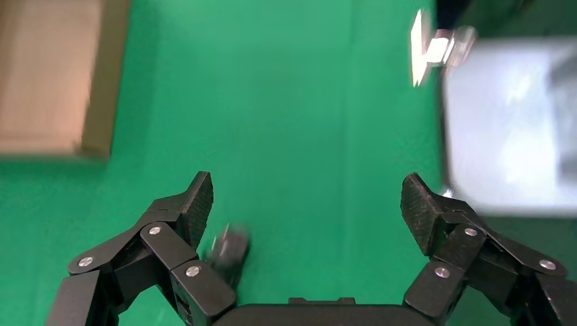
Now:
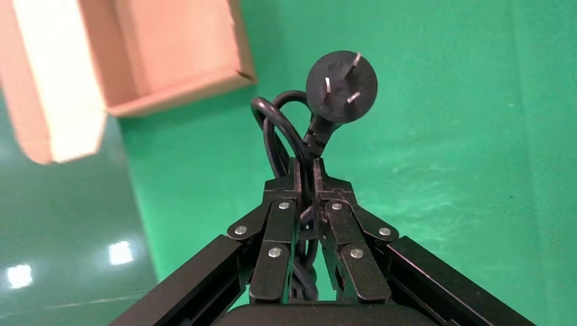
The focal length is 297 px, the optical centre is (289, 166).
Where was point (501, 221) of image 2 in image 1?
out of view
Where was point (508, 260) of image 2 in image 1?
out of view
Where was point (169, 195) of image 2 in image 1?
out of view
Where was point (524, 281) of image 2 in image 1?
out of view
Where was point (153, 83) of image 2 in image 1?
out of view
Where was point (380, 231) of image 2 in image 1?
on the gripper
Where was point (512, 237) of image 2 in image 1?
out of view
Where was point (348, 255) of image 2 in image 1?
on the gripper
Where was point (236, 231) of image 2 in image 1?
on the gripper
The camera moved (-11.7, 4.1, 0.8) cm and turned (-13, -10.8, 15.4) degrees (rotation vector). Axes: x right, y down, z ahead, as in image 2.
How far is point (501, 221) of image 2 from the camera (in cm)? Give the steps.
In image 1: out of view, so can't triangulate
Depth by eye ≈ 32.7 cm
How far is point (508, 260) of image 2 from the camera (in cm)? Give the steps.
In image 1: out of view, so can't triangulate
Depth by eye ≈ 33.2 cm
